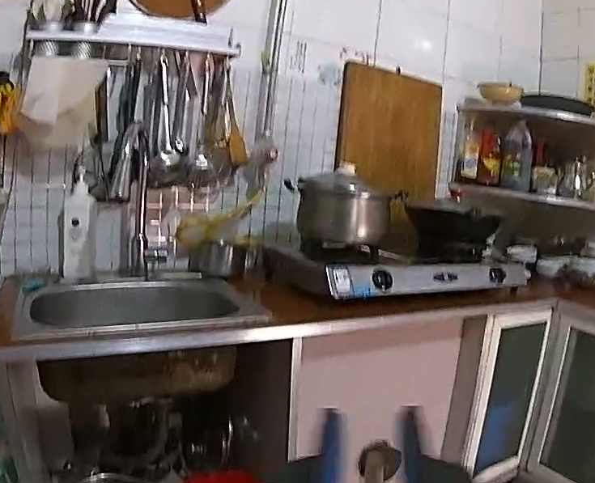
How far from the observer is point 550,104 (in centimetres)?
168.0

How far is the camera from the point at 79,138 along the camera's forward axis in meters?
1.19

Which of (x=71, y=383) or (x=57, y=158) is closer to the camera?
(x=71, y=383)

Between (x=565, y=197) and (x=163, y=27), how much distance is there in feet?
4.81

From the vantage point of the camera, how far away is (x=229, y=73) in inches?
54.38

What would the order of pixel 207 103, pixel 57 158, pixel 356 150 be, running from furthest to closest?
pixel 356 150 > pixel 207 103 > pixel 57 158

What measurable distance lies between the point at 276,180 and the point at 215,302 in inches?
21.01

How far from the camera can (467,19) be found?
1819mm

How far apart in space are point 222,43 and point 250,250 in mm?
596

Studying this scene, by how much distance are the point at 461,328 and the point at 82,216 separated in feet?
3.44

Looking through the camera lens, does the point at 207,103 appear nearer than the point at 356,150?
Yes

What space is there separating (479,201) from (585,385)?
2.841 ft

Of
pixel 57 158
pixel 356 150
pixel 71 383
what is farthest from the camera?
pixel 356 150

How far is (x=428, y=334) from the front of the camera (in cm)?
122.7

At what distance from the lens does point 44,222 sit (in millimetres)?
1237

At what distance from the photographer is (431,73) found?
177.5cm

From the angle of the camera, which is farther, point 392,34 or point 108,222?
point 392,34

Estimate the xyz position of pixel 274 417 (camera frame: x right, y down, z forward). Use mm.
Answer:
(-59, 388, 1069)

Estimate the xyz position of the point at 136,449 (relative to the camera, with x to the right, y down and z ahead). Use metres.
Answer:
(-0.430, 0.517, 1.165)

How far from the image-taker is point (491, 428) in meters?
1.37

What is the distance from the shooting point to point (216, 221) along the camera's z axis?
4.646 ft

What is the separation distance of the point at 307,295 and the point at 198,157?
1.582 ft

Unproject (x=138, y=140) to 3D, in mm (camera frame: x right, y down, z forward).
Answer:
(-394, -254, 1180)
